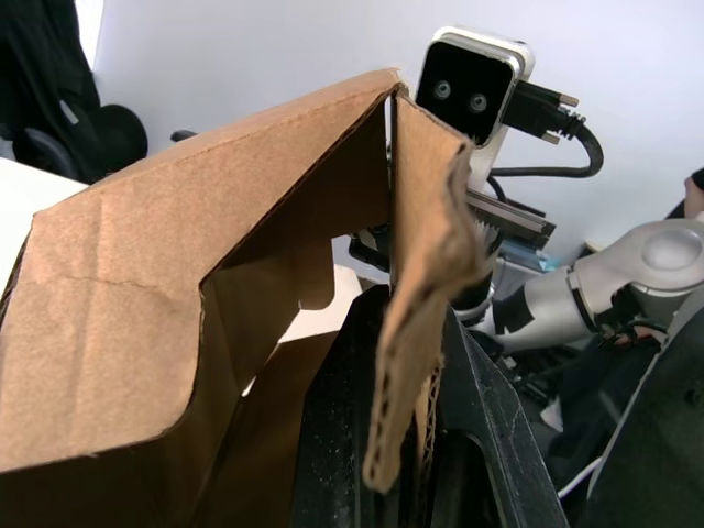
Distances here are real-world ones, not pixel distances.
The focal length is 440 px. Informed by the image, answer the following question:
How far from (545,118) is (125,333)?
18.5 centimetres

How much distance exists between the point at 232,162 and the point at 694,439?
323 millimetres

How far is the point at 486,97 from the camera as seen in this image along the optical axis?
18.3 centimetres

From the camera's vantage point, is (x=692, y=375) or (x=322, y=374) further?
(x=692, y=375)

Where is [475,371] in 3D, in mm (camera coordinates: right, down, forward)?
(20, 17, 69)

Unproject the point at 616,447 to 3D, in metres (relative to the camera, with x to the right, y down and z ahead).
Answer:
(0.188, 0.132, 0.304)

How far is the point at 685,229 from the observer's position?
30.6cm

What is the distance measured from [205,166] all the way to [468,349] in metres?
0.05

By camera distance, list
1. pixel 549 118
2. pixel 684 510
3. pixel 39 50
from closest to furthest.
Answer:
pixel 549 118, pixel 684 510, pixel 39 50

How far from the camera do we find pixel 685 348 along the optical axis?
27.2cm

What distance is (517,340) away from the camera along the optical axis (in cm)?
38.1

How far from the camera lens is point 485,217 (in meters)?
0.18

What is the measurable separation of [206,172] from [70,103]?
3.176ft

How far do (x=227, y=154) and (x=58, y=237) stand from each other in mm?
28

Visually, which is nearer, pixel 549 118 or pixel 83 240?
pixel 83 240

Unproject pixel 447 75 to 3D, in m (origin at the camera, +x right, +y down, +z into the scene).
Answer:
(0.042, -0.082, 0.188)

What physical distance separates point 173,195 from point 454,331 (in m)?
0.05

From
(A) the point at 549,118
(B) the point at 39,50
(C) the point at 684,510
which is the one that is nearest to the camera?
(A) the point at 549,118

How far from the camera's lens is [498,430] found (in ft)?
0.20

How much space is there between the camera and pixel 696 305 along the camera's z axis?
0.28m

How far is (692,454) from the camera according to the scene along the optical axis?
257 millimetres

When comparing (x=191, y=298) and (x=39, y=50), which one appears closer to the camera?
(x=191, y=298)

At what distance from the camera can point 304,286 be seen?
0.454 ft
